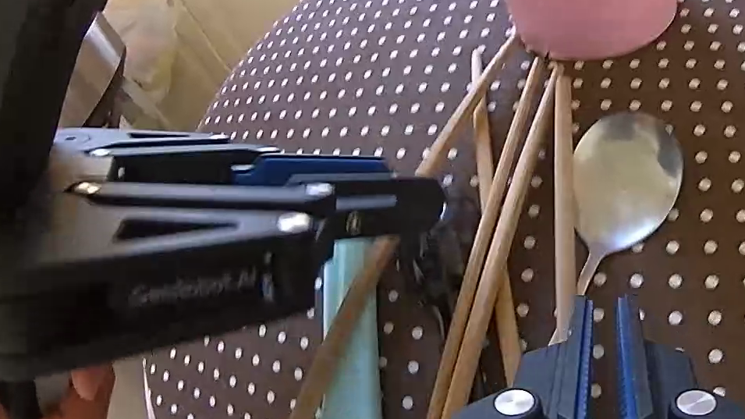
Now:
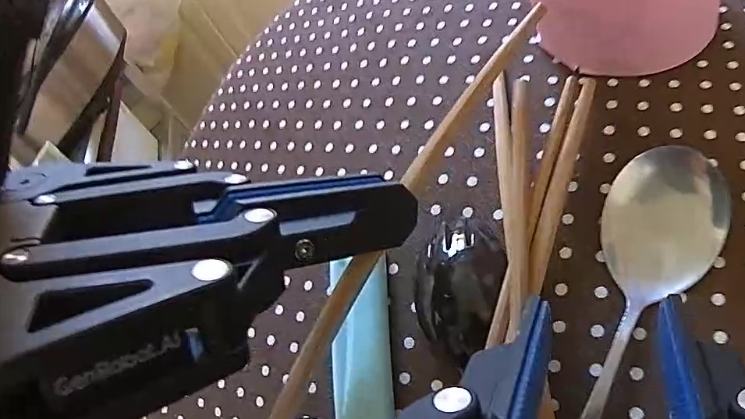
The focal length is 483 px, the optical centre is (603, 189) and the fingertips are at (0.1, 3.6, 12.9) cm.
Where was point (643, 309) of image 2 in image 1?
[603, 258]
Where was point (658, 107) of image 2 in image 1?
[619, 84]
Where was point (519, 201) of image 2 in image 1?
[492, 168]
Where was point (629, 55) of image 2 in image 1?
[591, 40]
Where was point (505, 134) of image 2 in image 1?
[481, 112]
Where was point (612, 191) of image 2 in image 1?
[575, 154]
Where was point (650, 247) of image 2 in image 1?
[608, 200]
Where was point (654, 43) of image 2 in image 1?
[613, 28]
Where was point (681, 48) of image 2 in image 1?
[640, 32]
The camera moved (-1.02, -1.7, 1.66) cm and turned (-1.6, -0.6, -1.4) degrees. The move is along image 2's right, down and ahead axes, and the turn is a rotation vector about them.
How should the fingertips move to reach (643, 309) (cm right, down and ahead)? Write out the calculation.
Match in image 1: (603, 258)
Lens distortion: small
Corrected for the turn = (603, 258) rotated by (1.6, 0.6, 1.4) degrees = (607, 244)
Shift in y = 244 - 309 = -65 px
Pixels from centre = 244 - 189 = 55 px
Depth = (focal length × move down - pixels from centre × move ahead) / shift = (483 × (-1.7) - 55 × 1.66) / (-65) = (-821.1 - 91.3) / (-65) = -912.4 / (-65) = 14.0 cm
Right of the camera = (x - centre x) × depth / focal length = (643 - 603) × 14.0 / 483 = 1.2 cm
Down from the camera = (y - centre y) × depth / focal length = (309 - 189) × 14.0 / 483 = 3.5 cm
From the fingertips = (right, down, depth) - fingertips = (1.2, 3.5, 14.0) - (0.1, 3.6, 12.9) = (1.1, -0.1, 1.1) cm
Between the fingers? maybe
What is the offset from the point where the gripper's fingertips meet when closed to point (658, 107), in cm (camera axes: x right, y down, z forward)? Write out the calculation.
Match in image 1: (619, 84)
Lens distortion: small
Corrected for the turn = (619, 84) rotated by (1.6, 0.6, 1.4) degrees = (627, 70)
Shift in y = 70 - 107 = -37 px
Pixels from centre = 70 - 189 = -119 px
Depth = (focal length × move down - pixels from centre × move ahead) / shift = (483 × (-1.7) - (-119) × 1.66) / (-37) = (-821.1 - (-197.54)) / (-37) = -623.56 / (-37) = 16.9 cm
Right of the camera = (x - centre x) × depth / focal length = (658 - 603) × 16.9 / 483 = 1.9 cm
Down from the camera = (y - centre y) × depth / focal length = (107 - 189) × 16.9 / 483 = -2.9 cm
From the fingertips = (right, down, depth) - fingertips = (1.9, -2.9, 16.9) - (0.1, 3.6, 12.9) = (1.8, -6.5, 4.0) cm
Between the fingers? no
